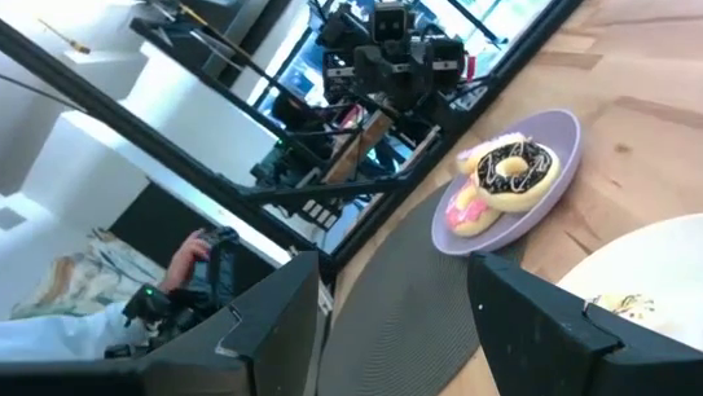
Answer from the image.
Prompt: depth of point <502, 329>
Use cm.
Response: Roughly 8.6 centimetres from the viewpoint.

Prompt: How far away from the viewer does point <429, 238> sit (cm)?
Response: 57.3 centimetres, roughly.

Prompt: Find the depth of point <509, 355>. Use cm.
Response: 8.4 centimetres, roughly.

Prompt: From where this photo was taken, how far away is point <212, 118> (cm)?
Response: Around 330.9 centimetres.

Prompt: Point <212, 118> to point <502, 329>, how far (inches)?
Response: approx 136.5 inches

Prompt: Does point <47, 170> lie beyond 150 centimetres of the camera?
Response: Yes

